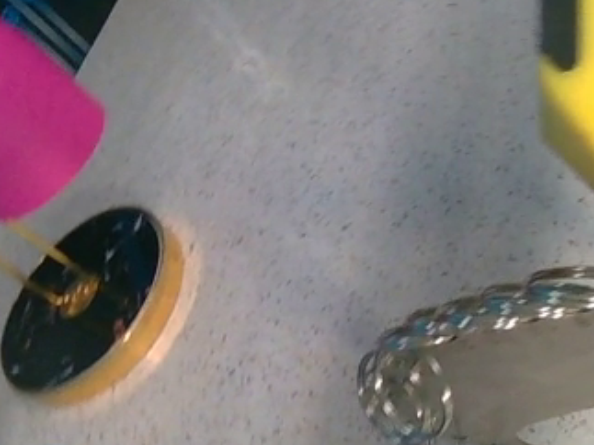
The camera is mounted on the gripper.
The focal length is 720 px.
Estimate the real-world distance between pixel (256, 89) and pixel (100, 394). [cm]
27
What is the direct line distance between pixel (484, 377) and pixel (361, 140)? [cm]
34
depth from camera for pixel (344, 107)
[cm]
51
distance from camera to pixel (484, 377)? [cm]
15
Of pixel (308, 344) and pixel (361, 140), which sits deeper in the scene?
pixel (361, 140)
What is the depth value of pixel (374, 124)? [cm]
49
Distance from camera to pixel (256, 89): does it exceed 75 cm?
nope
